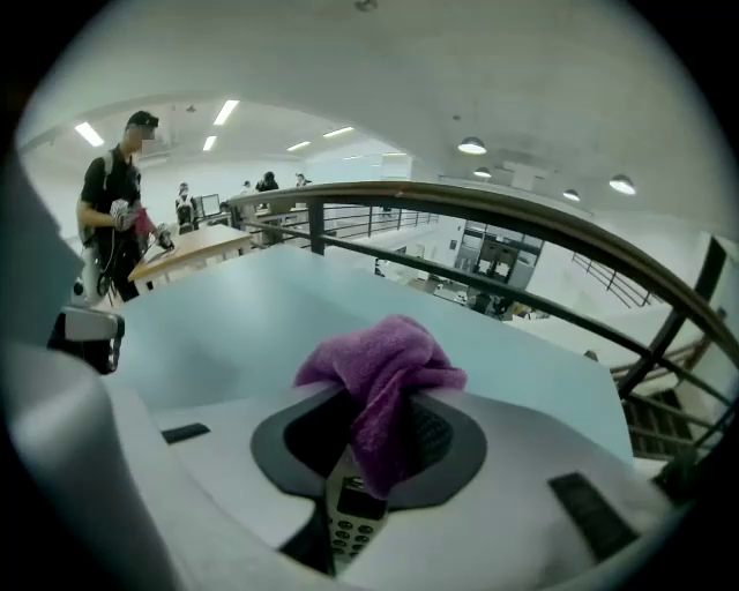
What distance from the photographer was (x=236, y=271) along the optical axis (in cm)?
50.9

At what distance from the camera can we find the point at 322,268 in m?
0.552

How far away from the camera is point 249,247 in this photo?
3.349ft

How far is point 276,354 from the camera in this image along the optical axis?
0.858 ft

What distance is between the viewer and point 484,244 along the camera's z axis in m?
5.832

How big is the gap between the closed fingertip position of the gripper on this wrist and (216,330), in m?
0.362

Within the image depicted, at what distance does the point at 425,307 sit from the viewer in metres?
0.386

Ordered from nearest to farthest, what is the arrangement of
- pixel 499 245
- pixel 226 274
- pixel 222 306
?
pixel 222 306 < pixel 226 274 < pixel 499 245

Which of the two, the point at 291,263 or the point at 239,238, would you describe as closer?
the point at 291,263

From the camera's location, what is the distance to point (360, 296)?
420mm

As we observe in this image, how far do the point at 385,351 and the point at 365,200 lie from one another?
23.26 inches

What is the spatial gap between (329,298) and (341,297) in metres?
0.028

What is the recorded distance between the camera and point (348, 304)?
0.390 meters

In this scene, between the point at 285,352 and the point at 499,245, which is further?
the point at 499,245

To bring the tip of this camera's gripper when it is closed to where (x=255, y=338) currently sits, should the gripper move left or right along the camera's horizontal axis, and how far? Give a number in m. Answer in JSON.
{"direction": "left", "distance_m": 0.206}

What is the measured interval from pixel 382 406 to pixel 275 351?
0.249 m

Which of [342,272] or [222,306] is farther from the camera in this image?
[342,272]

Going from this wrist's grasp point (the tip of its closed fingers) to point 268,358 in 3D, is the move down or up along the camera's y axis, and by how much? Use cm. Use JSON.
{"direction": "down", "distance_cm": 5.5}

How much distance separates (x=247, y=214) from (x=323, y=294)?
1732 millimetres

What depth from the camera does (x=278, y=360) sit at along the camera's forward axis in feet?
0.829

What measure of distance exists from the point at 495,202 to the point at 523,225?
8.9cm

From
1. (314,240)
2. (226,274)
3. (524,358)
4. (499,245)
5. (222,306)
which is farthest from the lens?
(499,245)

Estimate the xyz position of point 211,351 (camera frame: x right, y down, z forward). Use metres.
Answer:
(-0.292, 0.108, 0.247)

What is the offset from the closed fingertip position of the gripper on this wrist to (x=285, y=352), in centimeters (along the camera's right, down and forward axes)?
(-13.5, 4.7, 16.1)

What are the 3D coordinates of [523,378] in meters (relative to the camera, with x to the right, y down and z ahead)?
(0.257, 0.143, 0.219)

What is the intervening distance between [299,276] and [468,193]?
0.518 meters

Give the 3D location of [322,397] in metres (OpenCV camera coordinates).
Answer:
(-0.023, 0.050, 0.075)
